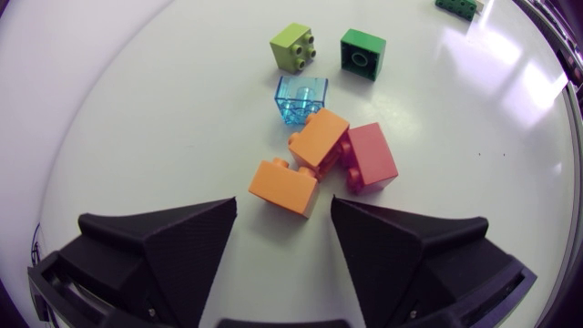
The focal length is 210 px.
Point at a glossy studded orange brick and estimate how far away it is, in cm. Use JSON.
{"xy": [284, 186], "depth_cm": 10.2}
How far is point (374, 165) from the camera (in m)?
0.095
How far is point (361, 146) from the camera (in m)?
0.101
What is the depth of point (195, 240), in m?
0.067
